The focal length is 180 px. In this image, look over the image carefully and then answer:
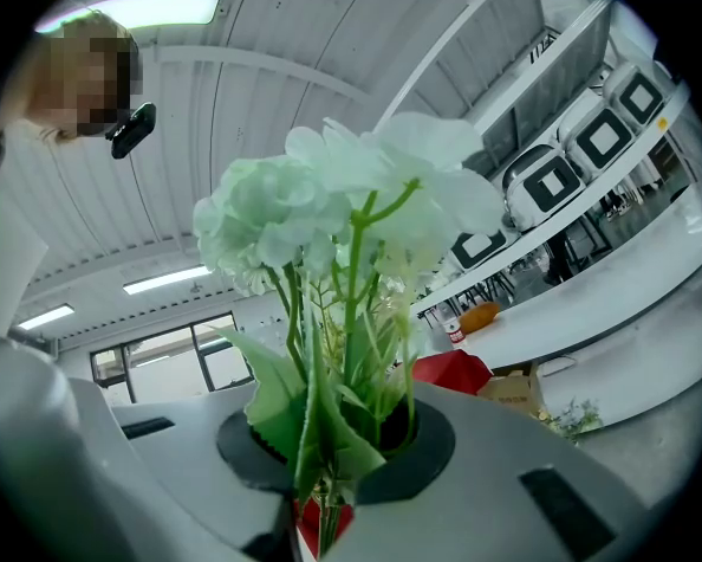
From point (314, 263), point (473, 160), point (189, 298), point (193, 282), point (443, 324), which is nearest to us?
point (314, 263)

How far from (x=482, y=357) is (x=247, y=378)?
12.571ft

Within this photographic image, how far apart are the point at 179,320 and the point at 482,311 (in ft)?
14.781

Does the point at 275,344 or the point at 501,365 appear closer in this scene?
the point at 501,365

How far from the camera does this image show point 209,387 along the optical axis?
8.223 ft

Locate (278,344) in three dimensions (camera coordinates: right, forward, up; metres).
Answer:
(-1.330, 3.026, -1.176)

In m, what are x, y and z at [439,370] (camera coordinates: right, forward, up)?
(0.352, 0.629, -0.355)

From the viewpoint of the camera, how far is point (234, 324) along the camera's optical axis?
3243mm

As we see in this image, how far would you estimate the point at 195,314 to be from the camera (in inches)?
111.87

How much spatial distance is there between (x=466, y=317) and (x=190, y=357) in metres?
4.235

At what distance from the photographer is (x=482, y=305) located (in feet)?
3.199

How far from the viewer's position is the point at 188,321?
2715mm

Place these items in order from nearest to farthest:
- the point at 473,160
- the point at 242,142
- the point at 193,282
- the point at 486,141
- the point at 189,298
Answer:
the point at 486,141, the point at 473,160, the point at 242,142, the point at 193,282, the point at 189,298

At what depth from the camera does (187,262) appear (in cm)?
188.4

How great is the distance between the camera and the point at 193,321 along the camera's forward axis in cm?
277.6

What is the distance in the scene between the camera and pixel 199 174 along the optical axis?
1.234 meters

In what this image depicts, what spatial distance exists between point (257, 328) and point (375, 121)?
3632 millimetres

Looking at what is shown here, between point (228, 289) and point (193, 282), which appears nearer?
point (193, 282)

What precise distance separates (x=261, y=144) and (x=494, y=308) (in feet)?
7.538

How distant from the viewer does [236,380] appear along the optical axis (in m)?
2.858

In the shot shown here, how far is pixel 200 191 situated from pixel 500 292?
455.4 cm

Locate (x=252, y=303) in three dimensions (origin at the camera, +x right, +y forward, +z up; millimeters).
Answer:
(-2079, 3448, -472)

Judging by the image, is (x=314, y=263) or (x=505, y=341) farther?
(x=505, y=341)
